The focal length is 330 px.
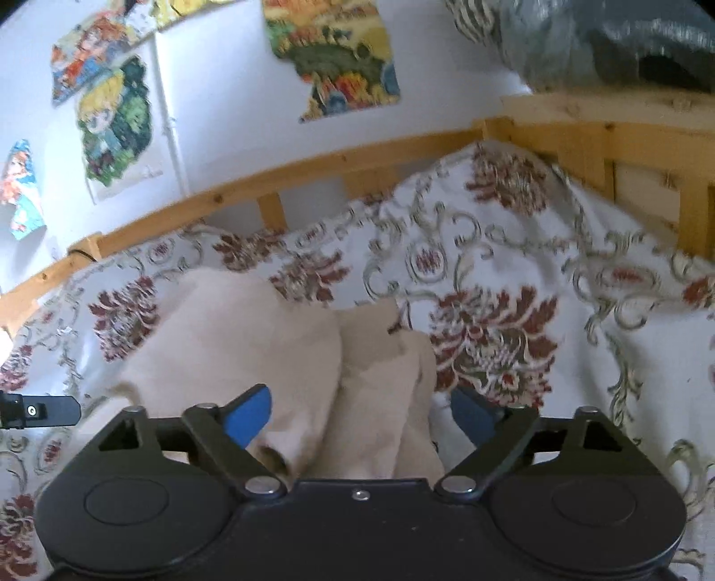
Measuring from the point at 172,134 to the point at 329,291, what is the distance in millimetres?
603

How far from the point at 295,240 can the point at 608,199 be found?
0.567 m

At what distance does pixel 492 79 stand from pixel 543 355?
0.744 meters

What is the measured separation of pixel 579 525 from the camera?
38 mm

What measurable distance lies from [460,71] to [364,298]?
631 millimetres

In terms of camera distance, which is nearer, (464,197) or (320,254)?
(464,197)

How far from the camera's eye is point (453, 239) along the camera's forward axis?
45.1 centimetres

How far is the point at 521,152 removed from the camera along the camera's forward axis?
521mm

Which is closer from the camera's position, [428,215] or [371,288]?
[371,288]

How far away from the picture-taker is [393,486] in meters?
0.056

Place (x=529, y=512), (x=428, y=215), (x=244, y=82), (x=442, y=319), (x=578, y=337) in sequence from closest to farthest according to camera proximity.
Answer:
(x=529, y=512) < (x=578, y=337) < (x=442, y=319) < (x=428, y=215) < (x=244, y=82)

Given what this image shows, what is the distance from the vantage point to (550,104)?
465mm

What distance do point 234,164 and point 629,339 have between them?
0.797 meters

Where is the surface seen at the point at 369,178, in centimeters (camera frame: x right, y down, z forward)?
(1.5, -27.7, 67.9)

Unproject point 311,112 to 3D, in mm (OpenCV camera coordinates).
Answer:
(-117, -446, 663)

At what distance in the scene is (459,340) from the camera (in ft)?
1.001

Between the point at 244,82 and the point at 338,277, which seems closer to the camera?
the point at 338,277

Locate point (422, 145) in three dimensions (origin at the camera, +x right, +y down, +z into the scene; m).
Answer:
(0.129, -0.351, 0.655)

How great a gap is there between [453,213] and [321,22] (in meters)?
0.576

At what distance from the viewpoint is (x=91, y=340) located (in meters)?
0.424

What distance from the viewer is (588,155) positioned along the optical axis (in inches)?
15.53

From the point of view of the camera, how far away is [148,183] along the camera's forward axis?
26.80 inches

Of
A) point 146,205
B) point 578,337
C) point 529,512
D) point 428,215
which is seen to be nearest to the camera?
point 529,512
